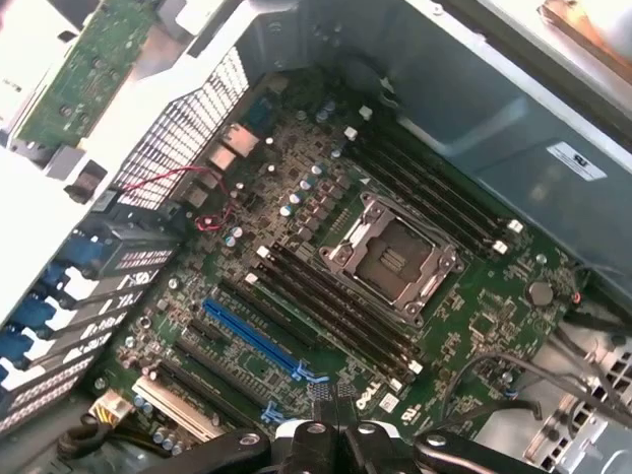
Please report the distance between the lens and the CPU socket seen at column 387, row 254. 12.9 inches.
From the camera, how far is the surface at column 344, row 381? 12.8 inches.
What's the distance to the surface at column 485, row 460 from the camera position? 3.2 inches.
